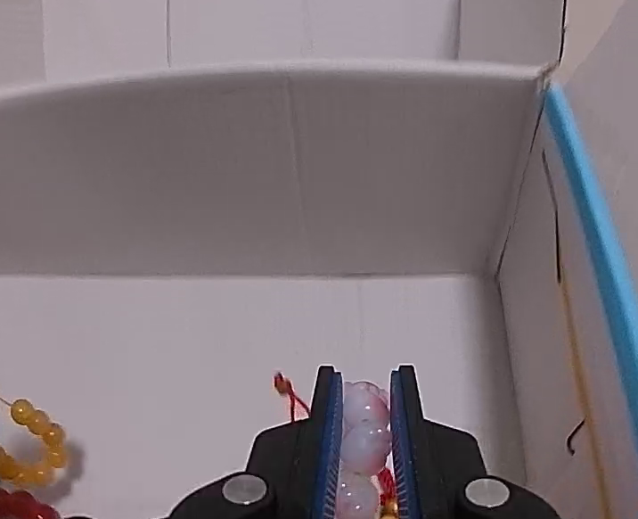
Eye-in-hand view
[request] Please tell me the depth of the spot at (618, 412) as seen from the camera.
A. 241 millimeters B. 116 millimeters
[reply] B
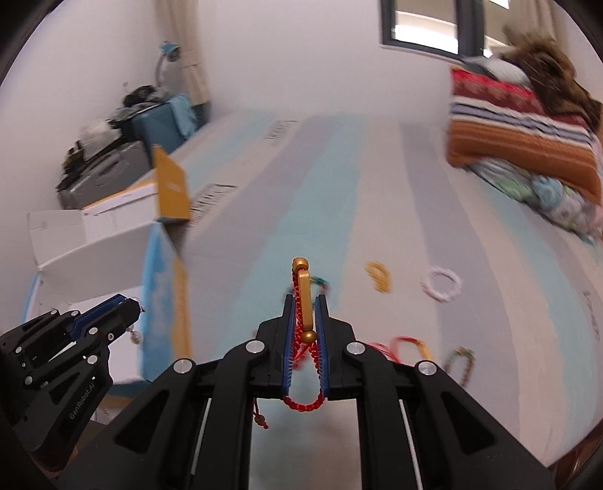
[request] Please tell me the depth of the spot at (491, 263) as seen from the camera.
A. 355 millimeters B. 891 millimeters C. 562 millimeters
[reply] A
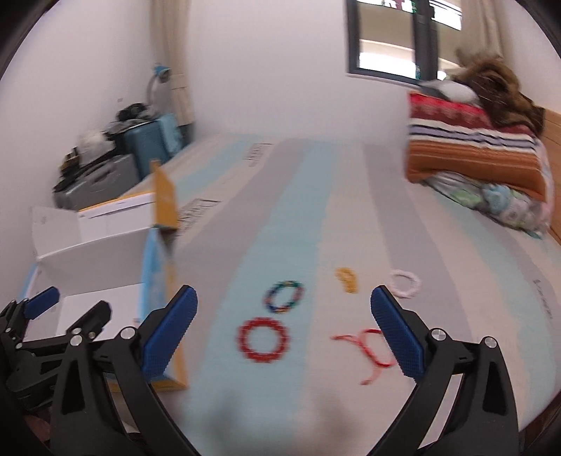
[request] Please tell me the depth of the spot at (228, 354) as seen from the camera.
A. 262 millimeters B. 473 millimeters
[reply] A
